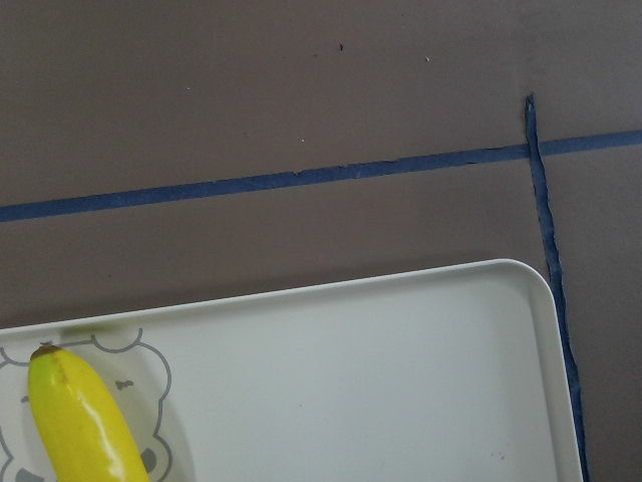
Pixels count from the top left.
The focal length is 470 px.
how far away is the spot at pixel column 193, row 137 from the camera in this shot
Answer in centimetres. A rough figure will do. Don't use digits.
Thirty-one centimetres
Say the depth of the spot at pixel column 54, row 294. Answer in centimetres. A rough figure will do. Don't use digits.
Twenty-nine centimetres
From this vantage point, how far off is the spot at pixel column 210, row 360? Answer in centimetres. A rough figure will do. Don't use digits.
Thirty centimetres
